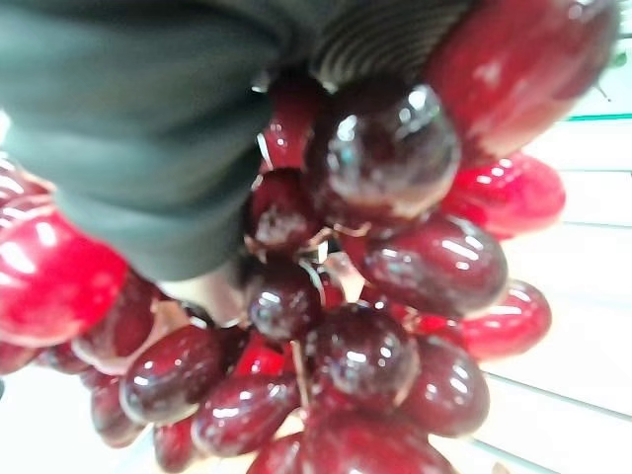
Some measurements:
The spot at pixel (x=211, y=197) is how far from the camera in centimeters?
Estimated at 5.5 centimeters.
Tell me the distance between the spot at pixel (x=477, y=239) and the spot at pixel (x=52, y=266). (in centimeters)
Roughly 9.0 centimeters in a straight line.
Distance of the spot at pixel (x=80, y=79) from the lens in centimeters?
It's 3.5 centimeters away.
